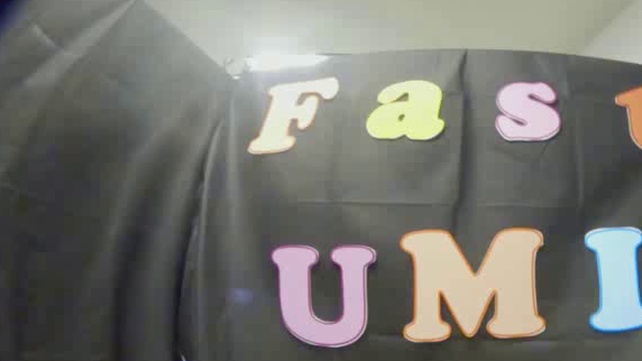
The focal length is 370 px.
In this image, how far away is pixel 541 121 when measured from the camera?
97.4 cm

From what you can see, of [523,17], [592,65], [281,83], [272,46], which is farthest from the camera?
[272,46]

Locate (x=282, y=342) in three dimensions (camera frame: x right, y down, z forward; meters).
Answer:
(-0.150, 0.521, 1.000)

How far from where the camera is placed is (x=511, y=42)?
3.130m

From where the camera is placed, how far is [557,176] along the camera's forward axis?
873 millimetres

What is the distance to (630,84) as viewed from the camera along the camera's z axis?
0.914 meters

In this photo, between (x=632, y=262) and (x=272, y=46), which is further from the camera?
(x=272, y=46)

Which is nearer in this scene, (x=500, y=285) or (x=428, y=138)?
(x=500, y=285)

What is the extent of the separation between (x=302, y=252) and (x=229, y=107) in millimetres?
783

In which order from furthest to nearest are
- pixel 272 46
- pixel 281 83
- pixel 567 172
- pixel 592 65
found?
pixel 272 46
pixel 281 83
pixel 592 65
pixel 567 172

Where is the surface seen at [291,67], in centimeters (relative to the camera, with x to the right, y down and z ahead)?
(-16.3, -52.5, 147.0)

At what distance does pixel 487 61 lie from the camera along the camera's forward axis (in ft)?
3.793

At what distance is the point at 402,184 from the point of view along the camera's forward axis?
1054 mm

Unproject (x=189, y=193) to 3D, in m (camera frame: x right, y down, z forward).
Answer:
(-0.489, 0.024, 1.288)

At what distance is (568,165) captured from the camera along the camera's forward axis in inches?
34.40

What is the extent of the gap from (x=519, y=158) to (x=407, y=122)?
1.218 ft

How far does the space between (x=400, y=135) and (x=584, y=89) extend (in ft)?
2.094

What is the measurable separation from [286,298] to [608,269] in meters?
0.918

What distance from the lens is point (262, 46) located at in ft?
11.721

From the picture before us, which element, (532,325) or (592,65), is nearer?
(532,325)

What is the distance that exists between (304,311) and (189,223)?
558mm

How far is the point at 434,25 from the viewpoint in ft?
10.284

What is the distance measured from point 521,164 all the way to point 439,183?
0.806 ft
